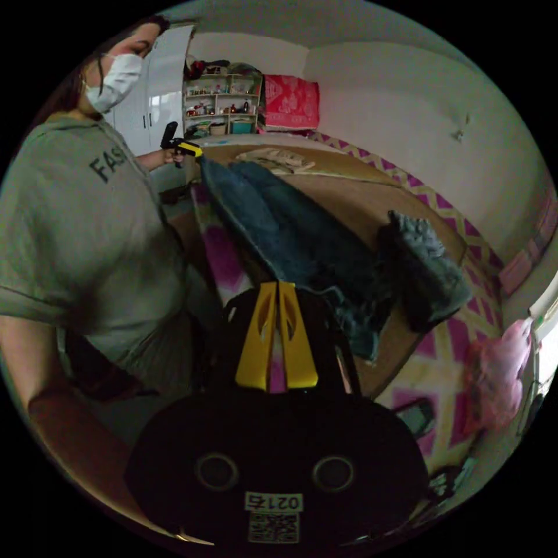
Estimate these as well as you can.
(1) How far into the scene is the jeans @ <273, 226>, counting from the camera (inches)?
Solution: 19.4 in
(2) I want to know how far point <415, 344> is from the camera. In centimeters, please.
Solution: 33.2 cm
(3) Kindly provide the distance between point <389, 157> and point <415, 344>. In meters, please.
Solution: 2.179 m
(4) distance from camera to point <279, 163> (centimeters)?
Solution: 81.3 cm
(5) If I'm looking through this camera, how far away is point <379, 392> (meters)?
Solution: 0.267 m
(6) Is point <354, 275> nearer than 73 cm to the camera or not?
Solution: yes
